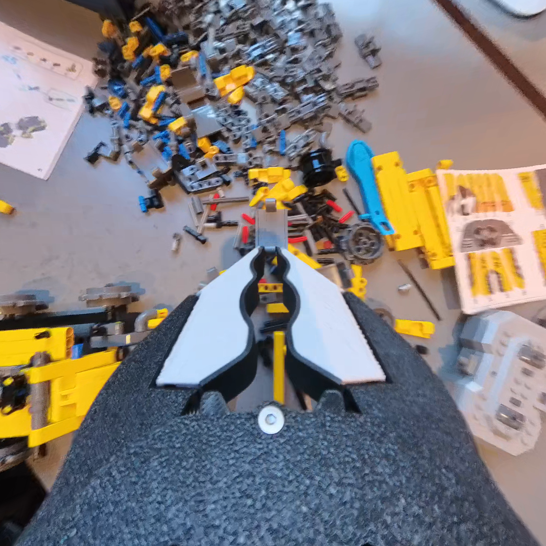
farther one between the grey block at [502, 378] and the sticker sheet at [496, 230]	the sticker sheet
farther one between pixel [436, 154] and pixel [430, 376]	pixel [436, 154]
pixel [527, 37] distance from viewpoint	241mm
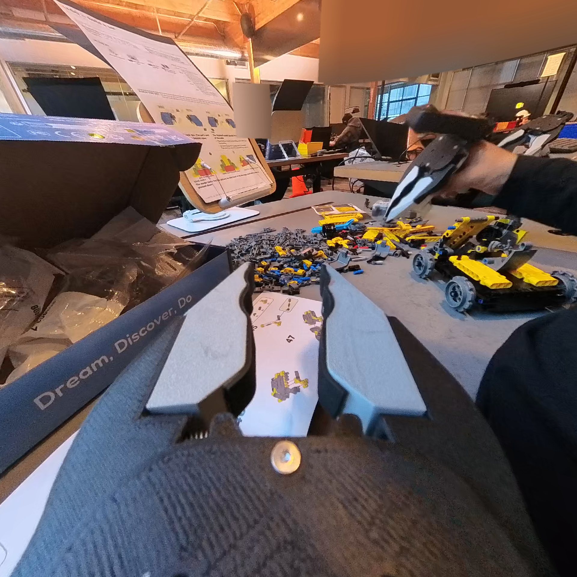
farther one between the box at [103, 352] and pixel [547, 203]	pixel [547, 203]
farther one between pixel [438, 226] and pixel [123, 256]	pixel [438, 226]
pixel [568, 114] distance from viewpoint	668mm
